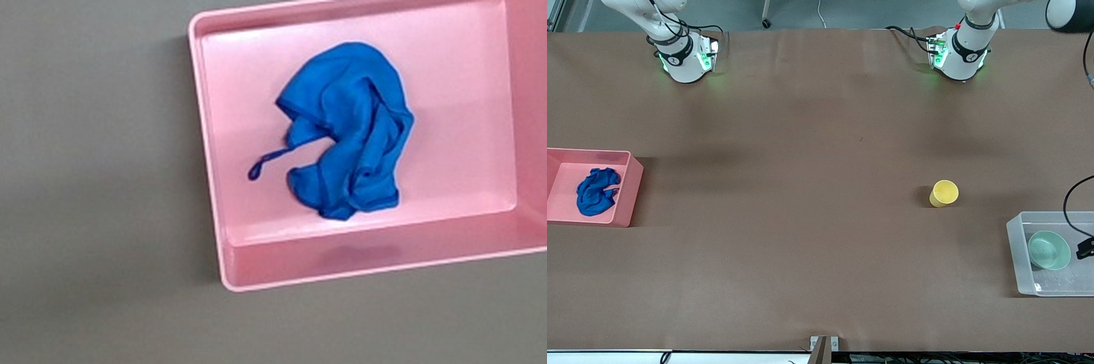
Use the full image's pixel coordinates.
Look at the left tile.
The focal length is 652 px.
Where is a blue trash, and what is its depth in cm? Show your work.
Pixel: (344, 126)
Edges: (314, 208), (377, 51)
Size in the image = √((377 − 314)² + (208 − 51)²) = 169 px
Real size ≈ 16.5 cm
Depth = focal length × real size ÷ size in the image = 652 × 16.5 ÷ 169 = 63.7 cm
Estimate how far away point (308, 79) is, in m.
0.62
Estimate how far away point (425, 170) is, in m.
0.66
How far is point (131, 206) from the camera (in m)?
0.66
